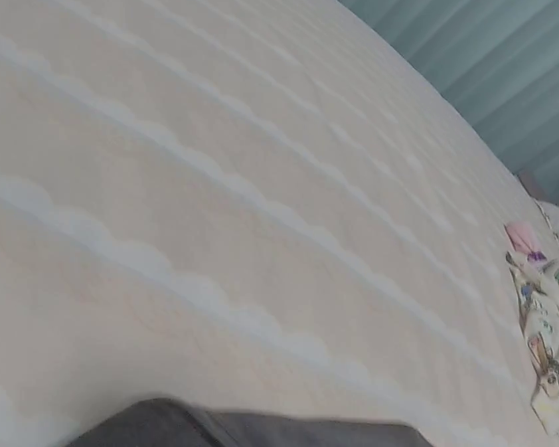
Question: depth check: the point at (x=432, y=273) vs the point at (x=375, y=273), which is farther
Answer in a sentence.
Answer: The point at (x=432, y=273) is further away.

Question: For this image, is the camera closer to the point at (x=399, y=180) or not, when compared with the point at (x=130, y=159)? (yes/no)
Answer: No.

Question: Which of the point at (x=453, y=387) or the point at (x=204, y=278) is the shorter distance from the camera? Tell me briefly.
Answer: The point at (x=204, y=278).

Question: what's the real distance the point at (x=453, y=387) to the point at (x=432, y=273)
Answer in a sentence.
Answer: The distance is about 4.1 in.

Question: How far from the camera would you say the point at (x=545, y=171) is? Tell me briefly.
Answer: 56.6 in.

